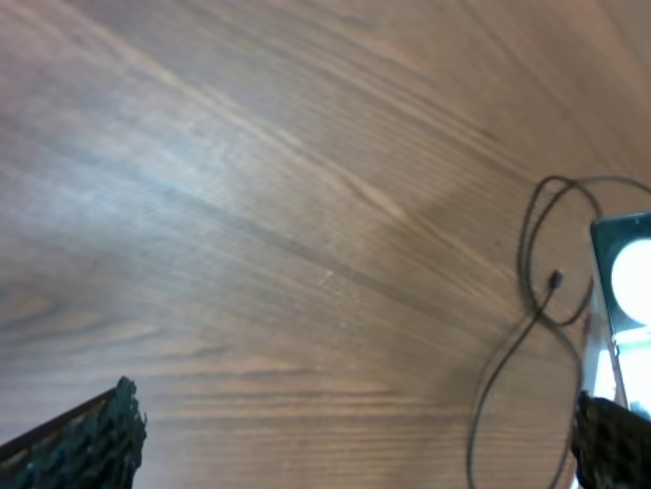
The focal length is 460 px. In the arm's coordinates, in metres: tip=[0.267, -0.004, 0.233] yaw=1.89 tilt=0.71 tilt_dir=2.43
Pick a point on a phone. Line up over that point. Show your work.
Phone: pixel (647, 278)
Going straight down, the gripper lands at: (136, 267)
Error right in the picture ≈ 0.264 m
Error up in the picture ≈ -0.002 m
Picture right, in the arm's axes = (cos(yaw), sin(yaw)) = (cos(1.89), sin(1.89)) = (-0.314, 0.949)
Picture up, in the arm's axes = (-sin(yaw), cos(yaw)) = (-0.949, -0.314)
Move = error right * picture right + error up * picture up = 0.264 * (-0.314, 0.949) + (-0.002) * (-0.949, -0.314) = (-0.081, 0.251) m
New position = tip + move = (0.267, -0.004) + (-0.081, 0.251) = (0.186, 0.247) m
Length of the move = sqrt((-0.081)^2 + 0.251^2) = 0.264 m
Lined up already (within 0.02 m)? 0.264 >= 0.02, so no
